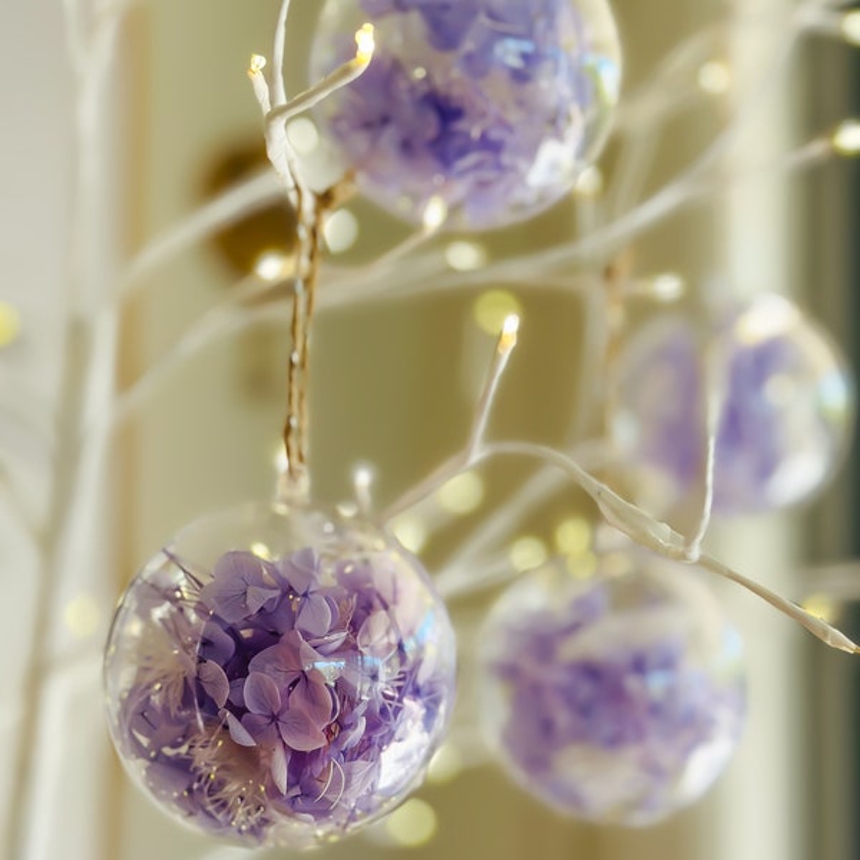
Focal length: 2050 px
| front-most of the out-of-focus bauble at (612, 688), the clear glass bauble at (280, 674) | The clear glass bauble |
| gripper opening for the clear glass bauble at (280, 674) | 0.079m |
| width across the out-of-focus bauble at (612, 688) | 0.081m |
